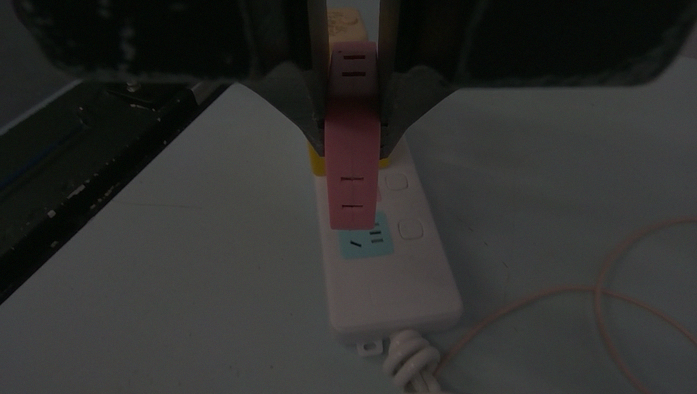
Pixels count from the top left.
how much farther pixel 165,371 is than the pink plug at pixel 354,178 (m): 0.096
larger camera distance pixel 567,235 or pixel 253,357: pixel 567,235
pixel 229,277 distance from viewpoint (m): 0.248
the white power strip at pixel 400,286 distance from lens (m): 0.210
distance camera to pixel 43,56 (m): 0.417
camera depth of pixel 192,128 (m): 0.343
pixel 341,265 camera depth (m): 0.220
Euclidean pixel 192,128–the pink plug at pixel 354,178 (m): 0.281
